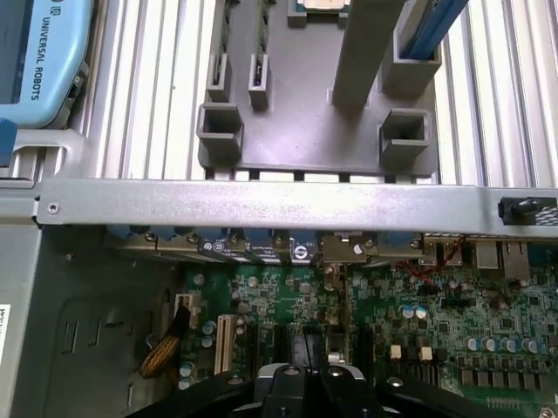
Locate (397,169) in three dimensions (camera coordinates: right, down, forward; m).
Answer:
(0.103, -0.038, 0.296)

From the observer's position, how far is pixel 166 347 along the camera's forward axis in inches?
7.56

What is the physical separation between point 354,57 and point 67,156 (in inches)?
7.64

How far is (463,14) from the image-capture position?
13.14 inches

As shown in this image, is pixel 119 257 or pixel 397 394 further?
pixel 119 257

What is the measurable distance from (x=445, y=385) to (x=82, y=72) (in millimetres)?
395

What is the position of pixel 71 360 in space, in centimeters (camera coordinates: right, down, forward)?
(-8.8, 6.3, 14.5)

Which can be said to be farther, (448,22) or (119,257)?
(448,22)

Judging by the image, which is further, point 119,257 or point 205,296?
point 205,296

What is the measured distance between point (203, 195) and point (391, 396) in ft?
0.281

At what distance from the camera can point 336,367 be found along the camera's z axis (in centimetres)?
11.2

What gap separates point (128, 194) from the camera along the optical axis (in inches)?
4.78

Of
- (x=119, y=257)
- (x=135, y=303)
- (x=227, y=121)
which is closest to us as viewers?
(x=119, y=257)

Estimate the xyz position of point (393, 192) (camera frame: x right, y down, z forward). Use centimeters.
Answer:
(3.9, -0.7, 11.7)

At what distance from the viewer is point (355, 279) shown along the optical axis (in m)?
0.261

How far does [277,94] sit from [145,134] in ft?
0.423

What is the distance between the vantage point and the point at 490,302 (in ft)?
0.822

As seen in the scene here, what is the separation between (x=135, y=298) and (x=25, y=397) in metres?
0.081

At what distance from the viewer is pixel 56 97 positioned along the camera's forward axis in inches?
11.43

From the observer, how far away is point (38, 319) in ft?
0.410

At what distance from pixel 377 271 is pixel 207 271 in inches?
5.15

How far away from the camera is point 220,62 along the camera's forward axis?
29.8 cm

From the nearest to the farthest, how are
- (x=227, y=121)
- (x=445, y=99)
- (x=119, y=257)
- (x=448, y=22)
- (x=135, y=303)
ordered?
(x=119, y=257) < (x=135, y=303) < (x=448, y=22) < (x=227, y=121) < (x=445, y=99)
